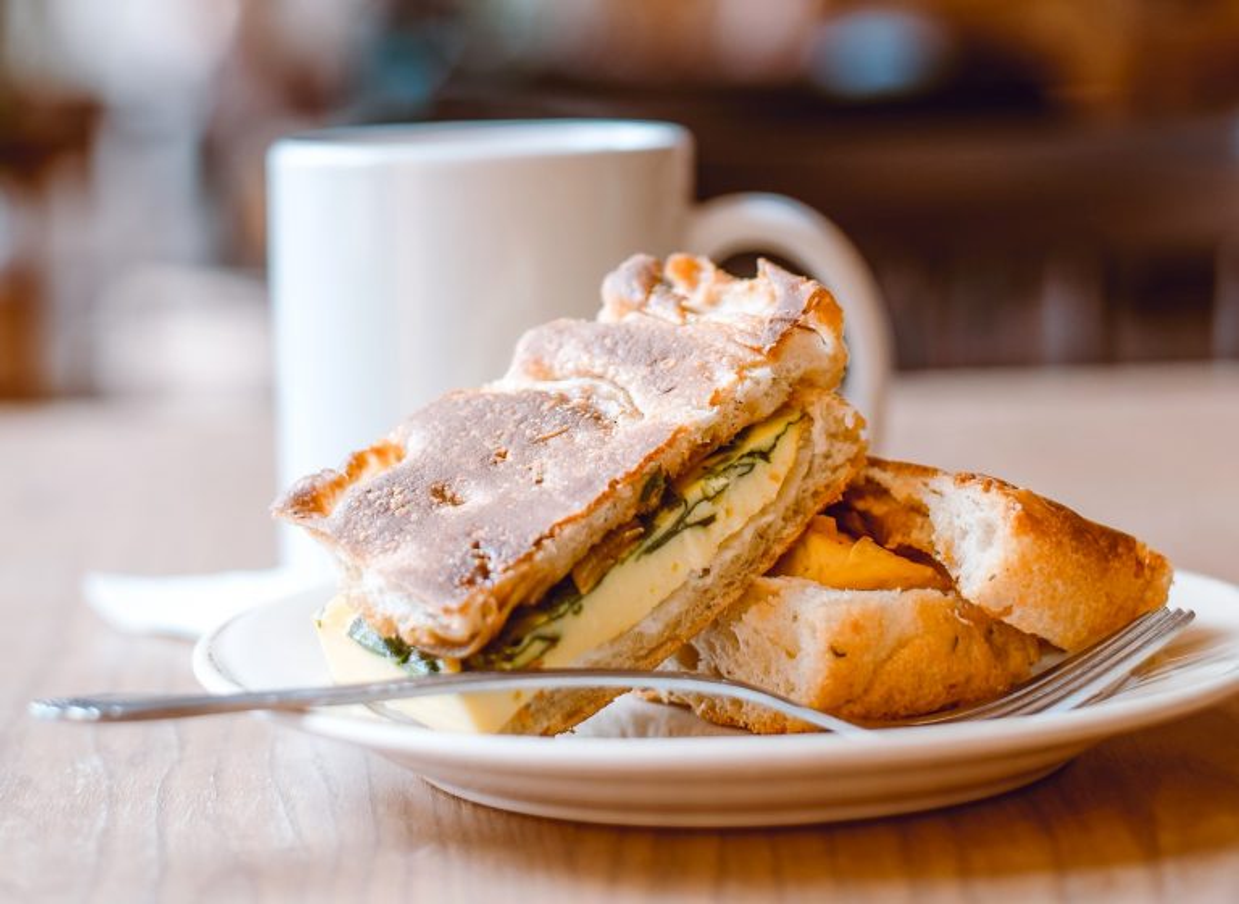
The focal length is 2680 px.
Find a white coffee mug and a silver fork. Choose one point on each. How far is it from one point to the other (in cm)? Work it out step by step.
White coffee mug: pixel (491, 260), depth ≈ 54.2 cm
Silver fork: pixel (1030, 698), depth ≈ 41.4 cm
Difference across the image ≈ 11.8 cm
Depth difference = 54.2 - 41.4 = 12.8 cm
Straight-line distance = √(difference across the image² + depth difference²) = √(11.8² + 12.8²) = 17.4 cm
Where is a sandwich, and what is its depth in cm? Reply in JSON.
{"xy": [588, 493], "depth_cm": 40.4}
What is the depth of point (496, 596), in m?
0.391
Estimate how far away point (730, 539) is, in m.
0.425
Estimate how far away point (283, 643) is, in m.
0.444
